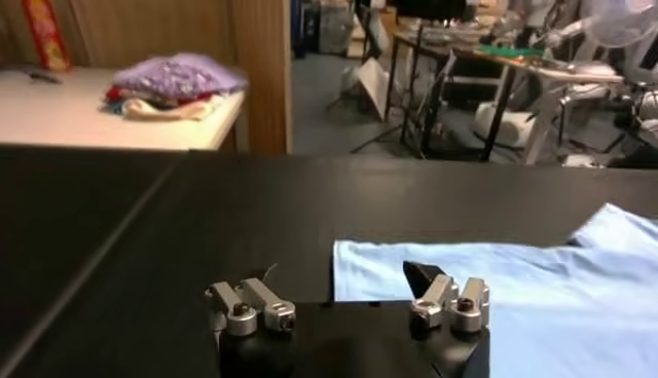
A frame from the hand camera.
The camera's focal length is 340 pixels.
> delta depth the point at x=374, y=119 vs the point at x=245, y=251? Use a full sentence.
Along the optical axis, the point at x=374, y=119 lies beyond the point at x=245, y=251 by 285 cm.
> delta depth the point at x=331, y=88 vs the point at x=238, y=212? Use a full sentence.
Along the optical axis, the point at x=331, y=88 lies beyond the point at x=238, y=212 by 367 cm.
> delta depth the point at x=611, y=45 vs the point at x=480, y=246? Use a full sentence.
Along the optical axis, the point at x=611, y=45 lies beyond the point at x=480, y=246 by 97 cm.
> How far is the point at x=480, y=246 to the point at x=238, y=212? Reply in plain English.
Straight-line distance, the point at x=480, y=246 to the point at x=238, y=212: 31 cm.
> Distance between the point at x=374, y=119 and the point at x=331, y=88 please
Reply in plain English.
Straight-line distance, the point at x=374, y=119 to the point at x=331, y=88: 113 cm.
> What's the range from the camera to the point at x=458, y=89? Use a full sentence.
The range from the camera to the point at x=458, y=89 is 380 cm.
